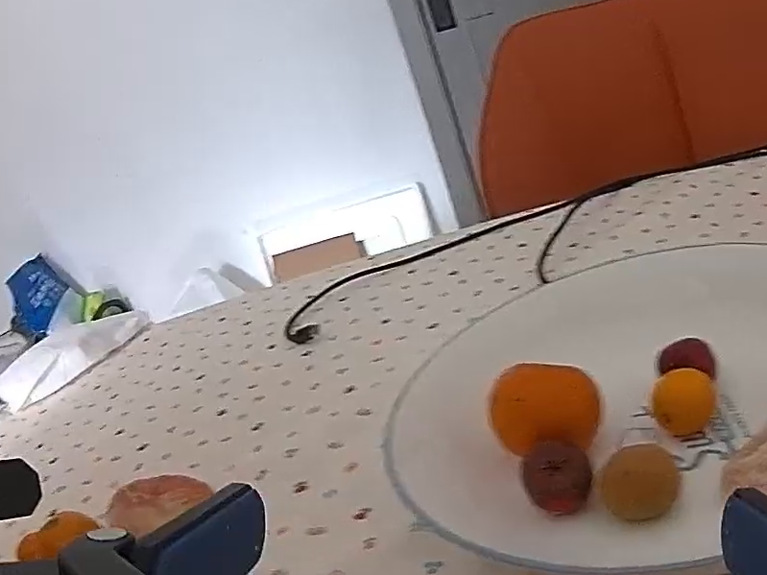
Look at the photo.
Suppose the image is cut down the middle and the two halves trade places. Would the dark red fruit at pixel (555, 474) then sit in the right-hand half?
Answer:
No
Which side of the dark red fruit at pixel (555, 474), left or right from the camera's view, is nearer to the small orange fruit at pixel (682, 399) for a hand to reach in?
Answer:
Right
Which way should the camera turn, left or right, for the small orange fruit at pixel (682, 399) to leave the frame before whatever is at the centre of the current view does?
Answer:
Left
